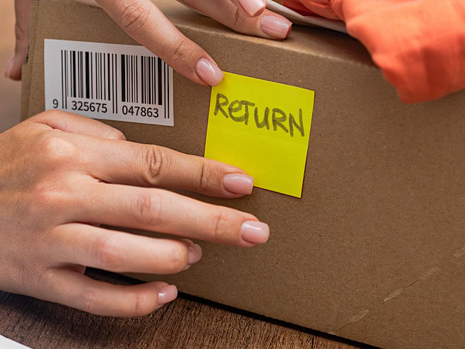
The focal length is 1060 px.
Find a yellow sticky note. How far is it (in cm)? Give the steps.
Position in the image: (260, 130)
Edges: (223, 80), (301, 196)
Size in the image = sqrt((301 - 223)**2 + (196 - 80)**2) = 140 px
Physical size ~ 7.7 cm
Distance from the camera = focal length * physical size / size in the image = 1060 * 7.7 / 140 = 58.3 cm
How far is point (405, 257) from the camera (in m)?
0.564
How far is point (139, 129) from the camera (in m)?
0.626
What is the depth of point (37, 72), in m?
0.653
